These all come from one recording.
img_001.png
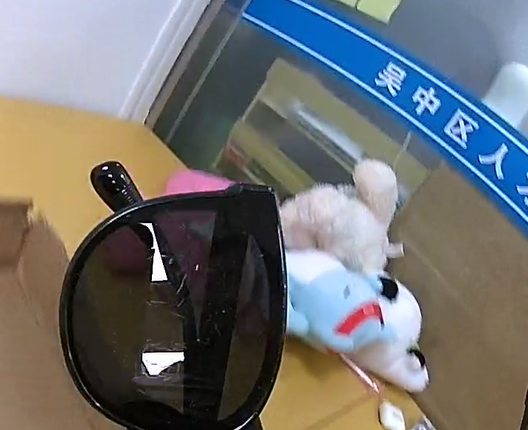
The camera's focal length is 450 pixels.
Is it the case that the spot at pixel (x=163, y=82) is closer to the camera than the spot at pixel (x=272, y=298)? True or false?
false

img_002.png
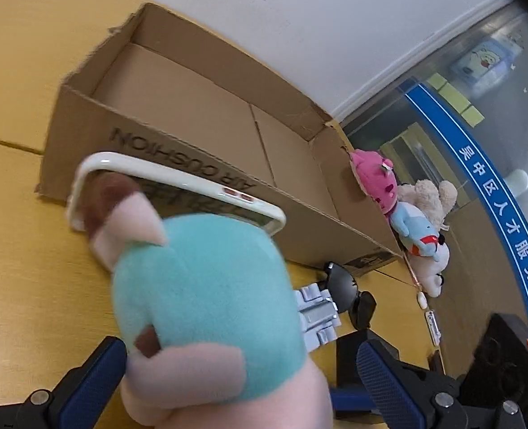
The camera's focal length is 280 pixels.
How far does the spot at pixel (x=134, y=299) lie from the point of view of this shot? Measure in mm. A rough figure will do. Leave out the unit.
104

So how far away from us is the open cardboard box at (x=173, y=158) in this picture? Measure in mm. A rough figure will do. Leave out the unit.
154

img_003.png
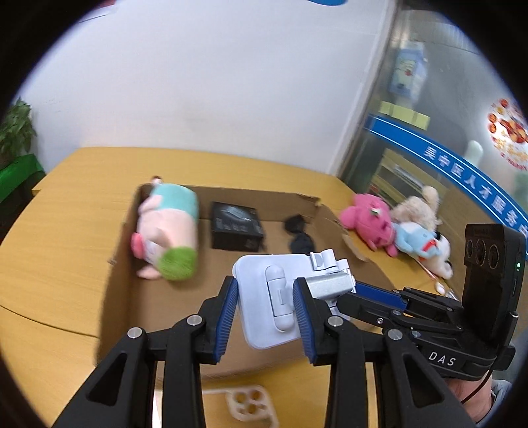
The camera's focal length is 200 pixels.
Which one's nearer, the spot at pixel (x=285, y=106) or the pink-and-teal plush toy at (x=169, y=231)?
pink-and-teal plush toy at (x=169, y=231)

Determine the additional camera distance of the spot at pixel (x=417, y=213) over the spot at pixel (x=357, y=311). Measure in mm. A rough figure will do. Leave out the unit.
421

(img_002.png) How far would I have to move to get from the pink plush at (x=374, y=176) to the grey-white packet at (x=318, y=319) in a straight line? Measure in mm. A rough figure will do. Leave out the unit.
477

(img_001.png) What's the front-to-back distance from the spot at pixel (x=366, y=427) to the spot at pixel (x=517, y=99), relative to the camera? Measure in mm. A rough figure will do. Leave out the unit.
97

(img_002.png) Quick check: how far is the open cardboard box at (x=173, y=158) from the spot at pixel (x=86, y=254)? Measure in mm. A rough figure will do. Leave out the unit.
84

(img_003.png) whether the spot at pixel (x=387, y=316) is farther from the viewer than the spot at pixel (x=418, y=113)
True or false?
false

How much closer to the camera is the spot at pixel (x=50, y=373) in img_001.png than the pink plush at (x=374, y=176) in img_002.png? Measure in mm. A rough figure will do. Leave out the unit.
294

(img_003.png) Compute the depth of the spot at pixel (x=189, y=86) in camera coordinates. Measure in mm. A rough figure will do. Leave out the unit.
621

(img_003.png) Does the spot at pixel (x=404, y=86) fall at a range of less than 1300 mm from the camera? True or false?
true

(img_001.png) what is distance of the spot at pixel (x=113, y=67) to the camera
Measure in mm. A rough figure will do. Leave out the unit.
922

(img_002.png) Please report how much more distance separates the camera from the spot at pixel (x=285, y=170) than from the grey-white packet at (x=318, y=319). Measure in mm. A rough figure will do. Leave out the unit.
160

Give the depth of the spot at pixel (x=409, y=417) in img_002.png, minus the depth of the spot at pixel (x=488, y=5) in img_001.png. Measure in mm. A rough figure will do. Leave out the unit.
-628

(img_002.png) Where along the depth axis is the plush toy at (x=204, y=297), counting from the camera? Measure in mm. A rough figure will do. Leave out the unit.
102

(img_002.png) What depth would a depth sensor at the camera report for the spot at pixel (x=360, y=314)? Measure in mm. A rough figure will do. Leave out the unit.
346

